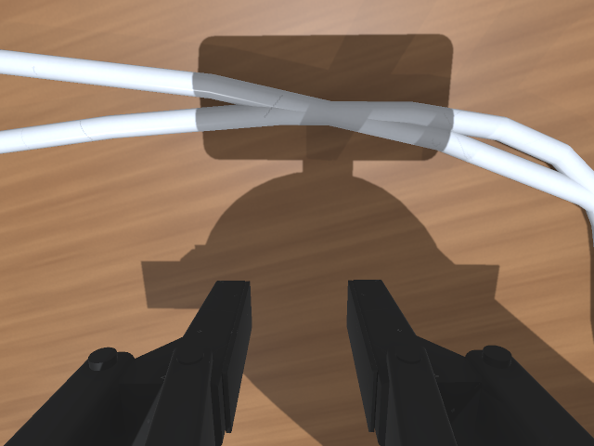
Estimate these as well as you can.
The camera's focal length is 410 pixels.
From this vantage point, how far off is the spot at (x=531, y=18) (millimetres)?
Approximately 108 millimetres.
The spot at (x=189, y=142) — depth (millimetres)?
Approximately 123 millimetres.
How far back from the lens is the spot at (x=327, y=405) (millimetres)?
Approximately 152 millimetres.
